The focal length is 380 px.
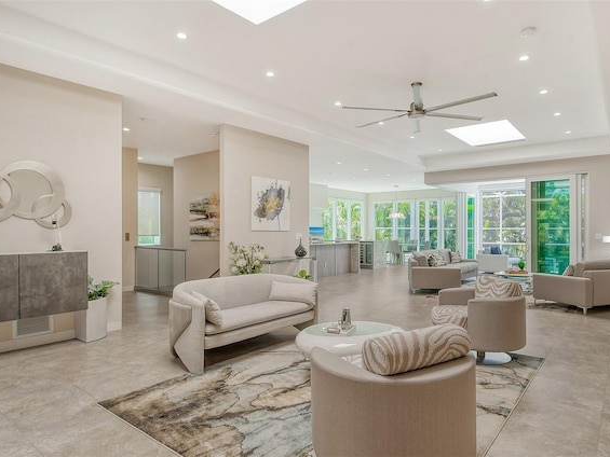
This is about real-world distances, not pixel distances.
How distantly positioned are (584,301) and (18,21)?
7916mm

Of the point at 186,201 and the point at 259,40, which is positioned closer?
the point at 259,40

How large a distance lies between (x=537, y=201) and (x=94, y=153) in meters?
9.57

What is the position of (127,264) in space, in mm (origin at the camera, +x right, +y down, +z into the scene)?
(-3815, 781, 8426)

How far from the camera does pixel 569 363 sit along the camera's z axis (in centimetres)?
366

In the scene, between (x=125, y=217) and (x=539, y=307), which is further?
(x=125, y=217)

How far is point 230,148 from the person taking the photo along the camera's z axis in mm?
6342

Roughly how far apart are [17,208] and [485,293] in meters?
5.13

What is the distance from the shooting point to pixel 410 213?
1660cm

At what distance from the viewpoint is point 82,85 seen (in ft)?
15.6

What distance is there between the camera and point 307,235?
772 cm

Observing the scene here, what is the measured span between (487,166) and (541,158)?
1.39 meters

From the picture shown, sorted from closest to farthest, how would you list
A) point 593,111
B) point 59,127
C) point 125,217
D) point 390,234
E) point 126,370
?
point 126,370, point 59,127, point 593,111, point 125,217, point 390,234

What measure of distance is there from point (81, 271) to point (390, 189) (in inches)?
536

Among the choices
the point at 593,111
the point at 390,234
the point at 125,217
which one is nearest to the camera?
the point at 593,111

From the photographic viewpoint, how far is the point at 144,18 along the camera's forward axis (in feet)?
12.0

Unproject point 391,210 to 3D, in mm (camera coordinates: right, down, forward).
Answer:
(3953, -815, 17271)

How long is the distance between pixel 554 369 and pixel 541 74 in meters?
3.51

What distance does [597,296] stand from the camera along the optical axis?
583 centimetres

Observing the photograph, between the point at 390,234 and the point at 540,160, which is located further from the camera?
the point at 390,234

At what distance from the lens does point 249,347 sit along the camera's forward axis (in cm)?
435

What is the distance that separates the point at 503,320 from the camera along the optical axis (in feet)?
11.7

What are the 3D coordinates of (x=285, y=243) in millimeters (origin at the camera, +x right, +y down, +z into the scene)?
(-364, 278, 7326)
